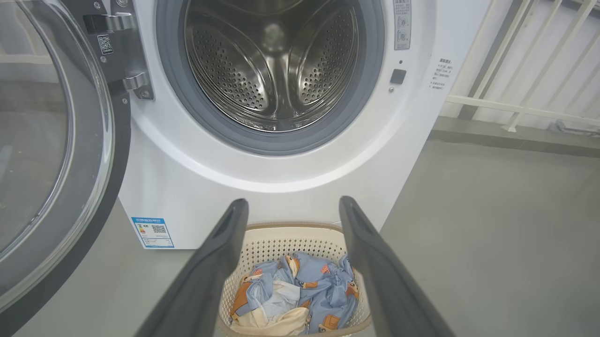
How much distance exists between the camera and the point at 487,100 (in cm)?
132.4

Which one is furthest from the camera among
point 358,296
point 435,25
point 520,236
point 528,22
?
point 528,22

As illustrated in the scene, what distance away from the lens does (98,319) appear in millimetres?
413

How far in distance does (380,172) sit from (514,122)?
1413 mm

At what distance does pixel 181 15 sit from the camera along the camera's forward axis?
28.8 cm

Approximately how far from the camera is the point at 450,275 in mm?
596

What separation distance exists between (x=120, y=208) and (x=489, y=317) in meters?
0.963

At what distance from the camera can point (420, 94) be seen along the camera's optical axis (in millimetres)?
380

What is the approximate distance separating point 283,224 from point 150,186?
10.63 inches

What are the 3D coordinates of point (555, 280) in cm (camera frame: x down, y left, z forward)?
(33.2, -72.6, 61.6)

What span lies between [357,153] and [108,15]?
414 mm

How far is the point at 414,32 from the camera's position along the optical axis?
33.3 centimetres

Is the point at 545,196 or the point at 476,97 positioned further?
the point at 476,97

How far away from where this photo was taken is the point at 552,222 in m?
0.821

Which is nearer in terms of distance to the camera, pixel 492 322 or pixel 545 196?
pixel 492 322

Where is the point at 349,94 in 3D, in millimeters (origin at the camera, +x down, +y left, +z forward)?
(-115, -82, 383)

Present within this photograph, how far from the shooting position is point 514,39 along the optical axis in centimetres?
111.8

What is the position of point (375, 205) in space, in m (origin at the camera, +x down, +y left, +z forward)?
(0.095, -0.168, 0.521)

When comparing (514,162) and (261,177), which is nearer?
(261,177)

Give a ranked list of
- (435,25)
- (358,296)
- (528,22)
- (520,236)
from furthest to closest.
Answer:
1. (528,22)
2. (520,236)
3. (358,296)
4. (435,25)

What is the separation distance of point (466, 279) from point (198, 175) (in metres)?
0.700

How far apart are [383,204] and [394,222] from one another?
25.4 centimetres

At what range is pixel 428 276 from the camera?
585mm
